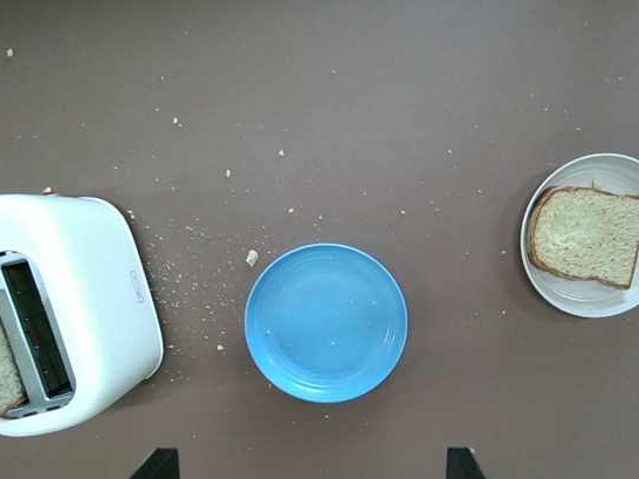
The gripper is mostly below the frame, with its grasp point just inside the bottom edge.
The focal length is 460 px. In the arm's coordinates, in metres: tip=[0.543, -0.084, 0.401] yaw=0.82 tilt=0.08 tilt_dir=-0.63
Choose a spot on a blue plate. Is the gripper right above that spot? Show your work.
Blue plate: pixel (324, 307)
Going straight down, the gripper lands at: (331, 283)
Error right in the image ≈ -0.010 m
Error up in the image ≈ -0.029 m
Image right, in the arm's axes = (cos(yaw), sin(yaw)) = (cos(0.82), sin(0.82)) = (0.682, 0.731)
Image up, in the arm's axes = (-sin(yaw), cos(yaw)) = (-0.731, 0.682)
Move = error right × image right + error up × image up = -0.010 × (0.682, 0.731) + (-0.029) × (-0.731, 0.682) = (0.014, -0.027) m
Goal = tip + move = (0.543, -0.084) + (0.014, -0.027) = (0.557, -0.111) m
Length of the move = √(0.014² + (-0.027)²) = 0.030 m
Lined up (within 0.02 m)? 0.030 ≥ 0.02, so no
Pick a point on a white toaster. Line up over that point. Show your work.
White toaster: pixel (56, 260)
Going straight down, the gripper lands at: (331, 283)
Error right in the image ≈ -0.240 m
Error up in the image ≈ 0.051 m
Image right, in the arm's axes = (cos(yaw), sin(yaw)) = (cos(0.82), sin(0.82)) = (0.682, 0.731)
Image up, in the arm's axes = (-sin(yaw), cos(yaw)) = (-0.731, 0.682)
Move = error right × image right + error up × image up = -0.240 × (0.682, 0.731) + 0.051 × (-0.731, 0.682) = (-0.201, -0.141) m
Goal = tip + move = (0.543, -0.084) + (-0.201, -0.141) = (0.342, -0.225) m
Length of the move = √((-0.201)² + (-0.141)²) = 0.246 m
Lined up to begin with (within 0.02 m)? 0.246 ≥ 0.02, so no
